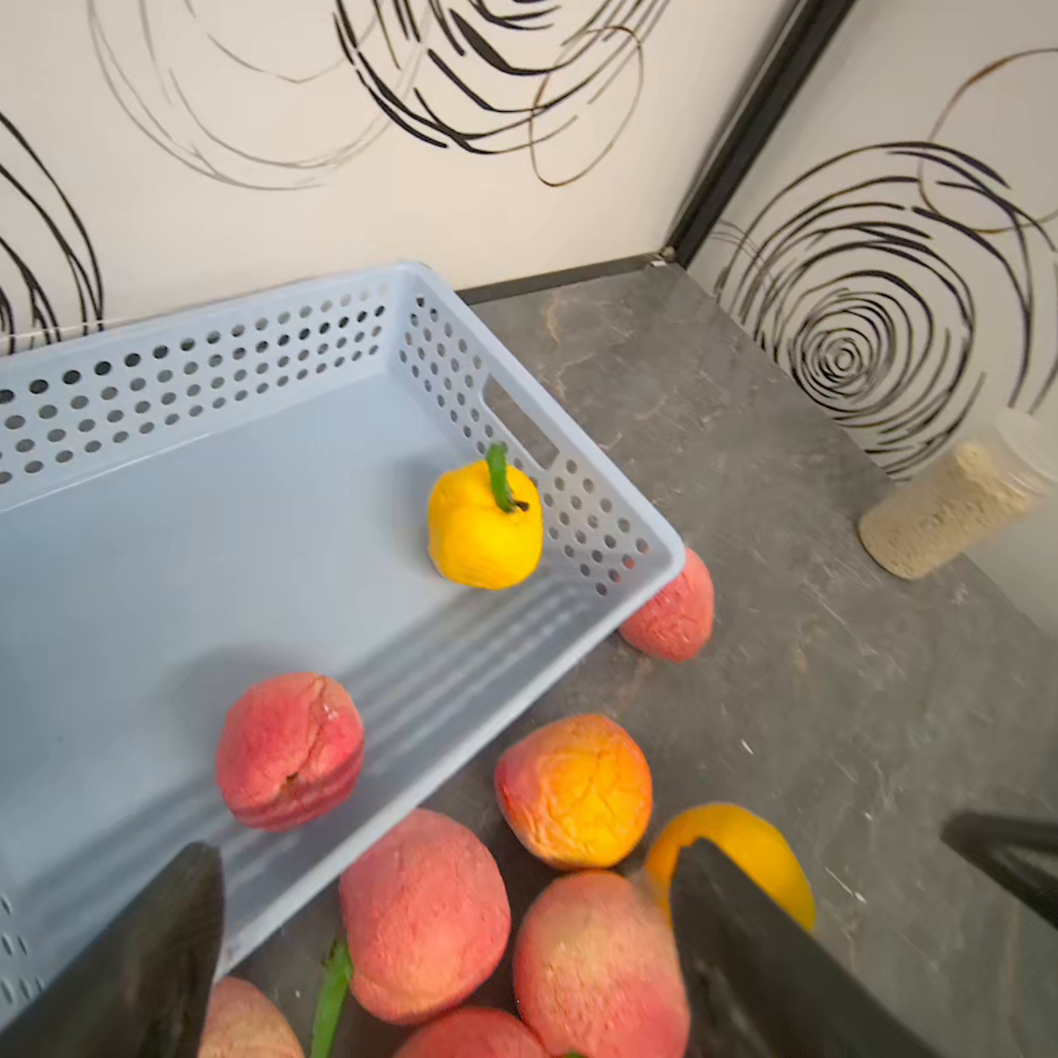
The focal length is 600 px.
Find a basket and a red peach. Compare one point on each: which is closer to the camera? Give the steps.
Basket: pixel (59, 540), depth ≈ 31.6 cm
Red peach: pixel (292, 738), depth ≈ 24.7 cm
Compare the depths: 24.7 < 31.6
Closer to the camera: red peach
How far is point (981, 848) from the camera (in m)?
0.219
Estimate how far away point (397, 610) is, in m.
0.350
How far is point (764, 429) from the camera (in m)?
0.549
